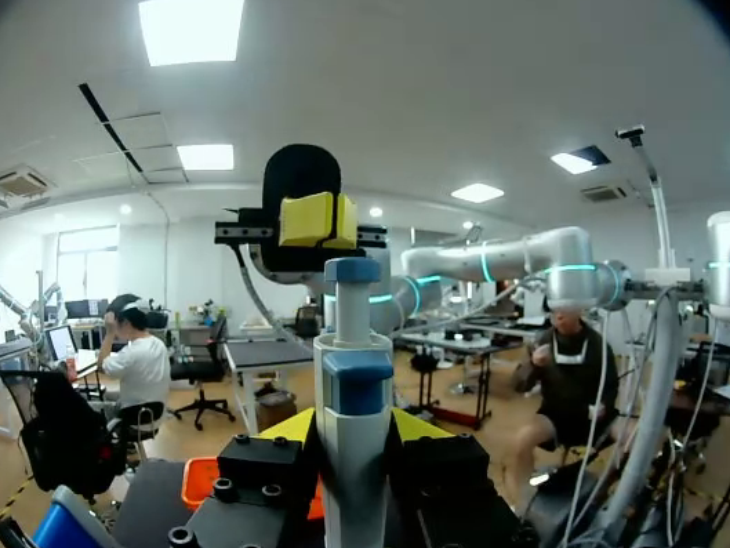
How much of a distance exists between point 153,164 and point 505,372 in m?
5.28

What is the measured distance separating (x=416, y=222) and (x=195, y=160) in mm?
4421

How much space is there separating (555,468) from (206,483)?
1958mm

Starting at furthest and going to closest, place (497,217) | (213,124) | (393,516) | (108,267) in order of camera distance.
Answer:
(497,217) > (108,267) > (213,124) > (393,516)

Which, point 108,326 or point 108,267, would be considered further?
point 108,267

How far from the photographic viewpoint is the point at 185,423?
2.07 m

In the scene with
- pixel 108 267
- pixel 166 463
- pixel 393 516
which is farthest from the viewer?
pixel 108 267

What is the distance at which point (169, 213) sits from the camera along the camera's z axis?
391.7 cm

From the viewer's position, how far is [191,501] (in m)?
0.30

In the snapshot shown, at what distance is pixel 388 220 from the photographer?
5.79m

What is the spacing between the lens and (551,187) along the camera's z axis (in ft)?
11.75

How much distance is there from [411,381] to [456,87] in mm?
3321

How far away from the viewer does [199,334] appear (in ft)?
10.52

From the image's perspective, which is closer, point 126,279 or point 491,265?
point 491,265

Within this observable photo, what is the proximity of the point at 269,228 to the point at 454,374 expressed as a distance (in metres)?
4.19

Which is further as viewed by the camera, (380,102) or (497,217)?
(497,217)

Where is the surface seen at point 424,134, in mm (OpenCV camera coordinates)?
(588, -1375, 2612)

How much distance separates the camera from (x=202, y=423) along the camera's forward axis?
6.981 ft

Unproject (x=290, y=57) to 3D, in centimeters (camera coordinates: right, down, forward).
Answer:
(-44.8, -141.1, 146.1)

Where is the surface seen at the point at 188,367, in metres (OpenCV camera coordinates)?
(-1.523, 0.784, 2.104)

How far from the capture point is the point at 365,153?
3.06 meters

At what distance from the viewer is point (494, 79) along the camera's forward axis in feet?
5.31

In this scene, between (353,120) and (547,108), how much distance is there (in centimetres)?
169.3
